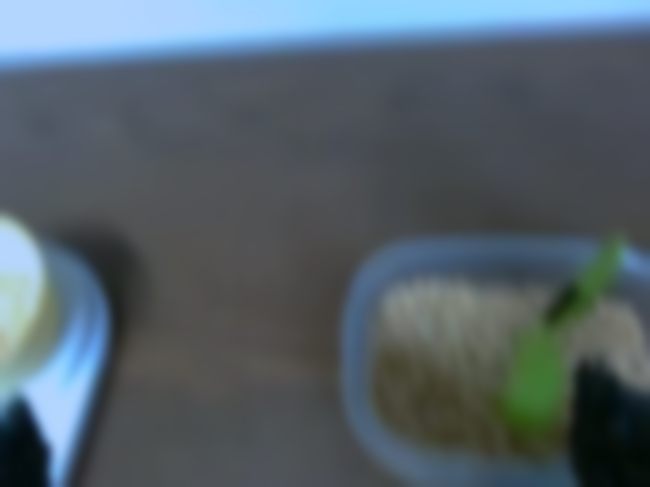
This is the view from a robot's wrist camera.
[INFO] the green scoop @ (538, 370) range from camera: 26 cm
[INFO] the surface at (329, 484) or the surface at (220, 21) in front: the surface at (329, 484)
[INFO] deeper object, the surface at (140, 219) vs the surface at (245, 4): the surface at (245, 4)
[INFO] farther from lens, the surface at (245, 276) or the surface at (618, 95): the surface at (618, 95)
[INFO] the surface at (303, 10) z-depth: 49 cm
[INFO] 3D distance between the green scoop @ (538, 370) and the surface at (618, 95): 29 cm
